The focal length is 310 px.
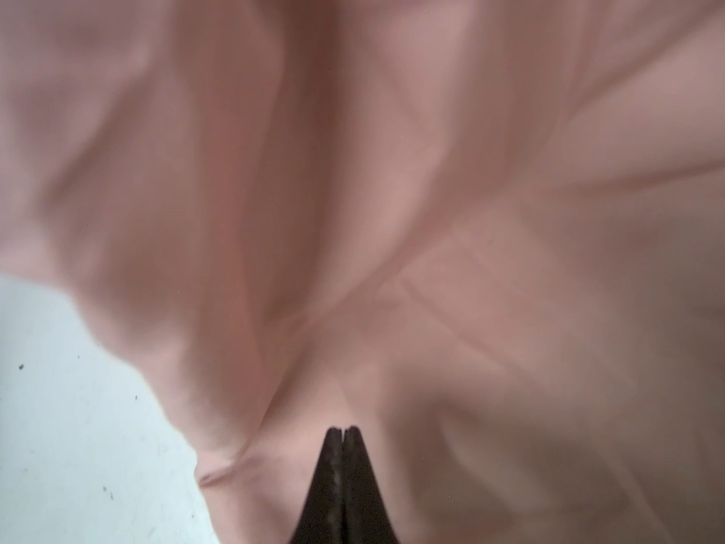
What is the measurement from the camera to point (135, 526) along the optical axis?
15.1cm

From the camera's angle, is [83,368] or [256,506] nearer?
[256,506]

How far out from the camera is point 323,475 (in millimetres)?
73

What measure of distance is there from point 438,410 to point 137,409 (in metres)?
0.175

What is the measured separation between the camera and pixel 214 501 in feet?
0.473

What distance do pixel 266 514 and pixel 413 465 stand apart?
71 mm

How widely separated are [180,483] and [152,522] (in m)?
0.020

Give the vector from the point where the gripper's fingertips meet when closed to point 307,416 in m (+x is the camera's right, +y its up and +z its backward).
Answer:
(-0.019, -0.015, -0.048)

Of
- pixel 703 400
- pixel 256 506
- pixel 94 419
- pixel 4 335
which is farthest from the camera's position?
pixel 4 335

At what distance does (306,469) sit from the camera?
136mm

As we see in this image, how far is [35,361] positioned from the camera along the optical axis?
0.691 feet

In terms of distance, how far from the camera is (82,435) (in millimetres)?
178

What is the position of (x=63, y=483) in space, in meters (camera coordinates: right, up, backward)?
(-0.174, -0.115, -0.168)

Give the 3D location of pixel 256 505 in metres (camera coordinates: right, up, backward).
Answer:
(-0.049, -0.099, -0.137)

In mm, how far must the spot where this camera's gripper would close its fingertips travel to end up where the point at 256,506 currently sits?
78

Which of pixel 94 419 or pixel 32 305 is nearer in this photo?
pixel 94 419

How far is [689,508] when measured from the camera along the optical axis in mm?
102

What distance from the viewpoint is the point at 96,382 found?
19.1 cm

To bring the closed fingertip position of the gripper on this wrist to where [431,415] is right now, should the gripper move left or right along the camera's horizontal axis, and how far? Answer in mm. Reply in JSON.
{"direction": "right", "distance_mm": 35}

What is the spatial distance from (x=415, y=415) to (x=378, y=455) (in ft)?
0.070

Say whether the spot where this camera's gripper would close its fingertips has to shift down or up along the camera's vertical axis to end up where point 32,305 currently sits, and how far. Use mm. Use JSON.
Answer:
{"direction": "up", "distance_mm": 23}

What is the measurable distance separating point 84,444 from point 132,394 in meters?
0.037

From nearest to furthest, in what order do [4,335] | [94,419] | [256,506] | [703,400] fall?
[703,400]
[256,506]
[94,419]
[4,335]

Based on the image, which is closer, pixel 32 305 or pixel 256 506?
pixel 256 506

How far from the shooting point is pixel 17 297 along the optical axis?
0.245 meters

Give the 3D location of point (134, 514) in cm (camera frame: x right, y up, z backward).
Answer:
(-11.9, -11.8, -15.3)
